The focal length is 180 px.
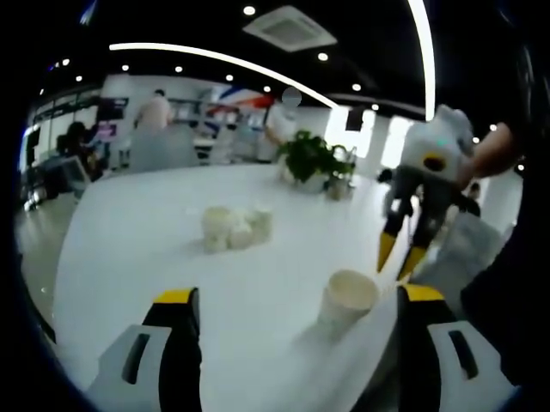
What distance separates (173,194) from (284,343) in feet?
2.098

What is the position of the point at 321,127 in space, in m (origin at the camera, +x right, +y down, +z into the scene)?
(0.969, -2.900, 5.813)

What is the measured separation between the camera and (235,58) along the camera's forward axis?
2574 mm

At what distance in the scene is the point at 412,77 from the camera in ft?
7.385

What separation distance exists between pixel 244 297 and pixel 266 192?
0.580 meters

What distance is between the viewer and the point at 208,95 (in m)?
4.008

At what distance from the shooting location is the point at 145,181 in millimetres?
657

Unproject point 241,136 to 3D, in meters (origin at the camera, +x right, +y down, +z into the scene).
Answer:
(-0.804, -1.137, 2.551)

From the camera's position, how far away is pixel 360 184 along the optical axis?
1474 millimetres

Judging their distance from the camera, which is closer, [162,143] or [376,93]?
[162,143]

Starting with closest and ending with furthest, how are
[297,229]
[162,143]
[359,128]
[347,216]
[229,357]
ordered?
[229,357] < [297,229] < [347,216] < [162,143] < [359,128]

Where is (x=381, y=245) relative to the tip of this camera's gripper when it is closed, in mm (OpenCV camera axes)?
(105, -11, 70)

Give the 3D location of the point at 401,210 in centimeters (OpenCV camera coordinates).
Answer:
(12.5, -0.1, 18.7)

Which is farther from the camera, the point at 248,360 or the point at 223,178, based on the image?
the point at 223,178

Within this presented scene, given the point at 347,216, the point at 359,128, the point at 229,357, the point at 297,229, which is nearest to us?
the point at 229,357

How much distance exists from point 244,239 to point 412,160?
1.170ft

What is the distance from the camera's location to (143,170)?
29.88 inches

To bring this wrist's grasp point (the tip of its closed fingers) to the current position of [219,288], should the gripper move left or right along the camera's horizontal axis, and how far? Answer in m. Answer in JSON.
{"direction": "left", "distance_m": 0.127}

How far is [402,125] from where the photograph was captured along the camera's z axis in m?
4.226

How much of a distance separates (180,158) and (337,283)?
1.137 meters

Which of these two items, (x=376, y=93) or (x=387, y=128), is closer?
(x=376, y=93)

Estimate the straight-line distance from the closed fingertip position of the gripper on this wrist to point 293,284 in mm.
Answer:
228

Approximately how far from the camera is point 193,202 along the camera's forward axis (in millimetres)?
568

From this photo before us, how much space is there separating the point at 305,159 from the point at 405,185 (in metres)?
0.679

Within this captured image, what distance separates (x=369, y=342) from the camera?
0.223 meters

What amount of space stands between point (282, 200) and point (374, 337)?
24.11 inches

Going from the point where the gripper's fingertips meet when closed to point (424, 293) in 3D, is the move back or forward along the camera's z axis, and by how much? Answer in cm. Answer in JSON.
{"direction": "back", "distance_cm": 4.5}
